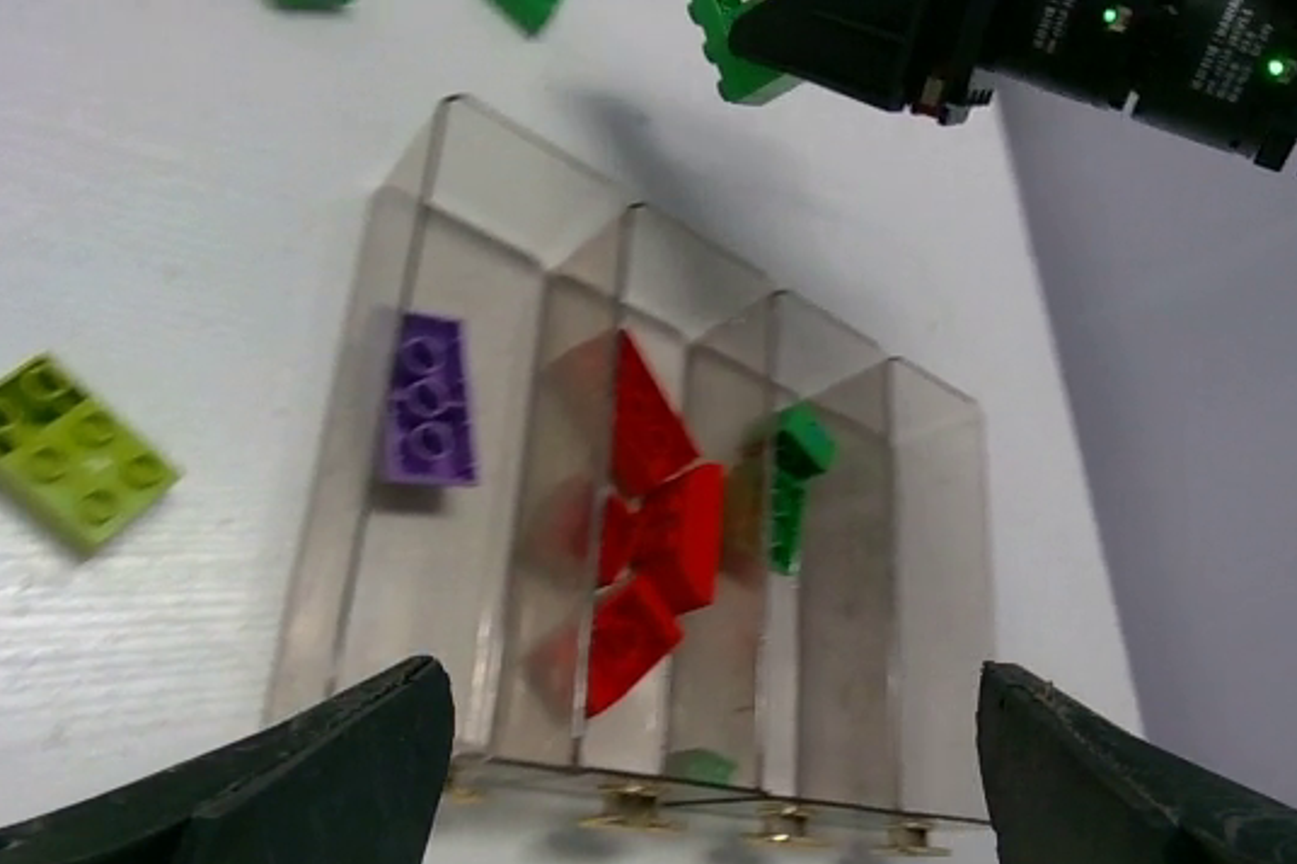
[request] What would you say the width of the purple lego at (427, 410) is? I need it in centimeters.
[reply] 2.7 cm
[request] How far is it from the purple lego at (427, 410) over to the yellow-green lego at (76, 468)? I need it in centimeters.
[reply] 11.0 cm
